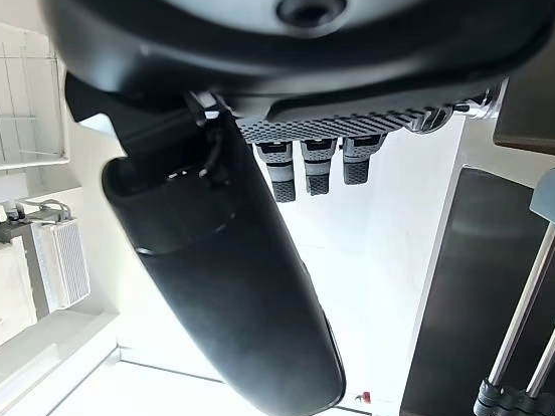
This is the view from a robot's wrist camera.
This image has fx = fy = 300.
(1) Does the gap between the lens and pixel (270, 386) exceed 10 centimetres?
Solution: no
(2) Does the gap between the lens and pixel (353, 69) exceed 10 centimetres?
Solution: no
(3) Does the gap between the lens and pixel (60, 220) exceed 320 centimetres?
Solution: no
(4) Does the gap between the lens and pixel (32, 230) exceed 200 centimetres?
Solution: no
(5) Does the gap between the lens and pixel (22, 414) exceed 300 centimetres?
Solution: no
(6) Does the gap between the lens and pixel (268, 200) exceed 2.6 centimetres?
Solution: yes
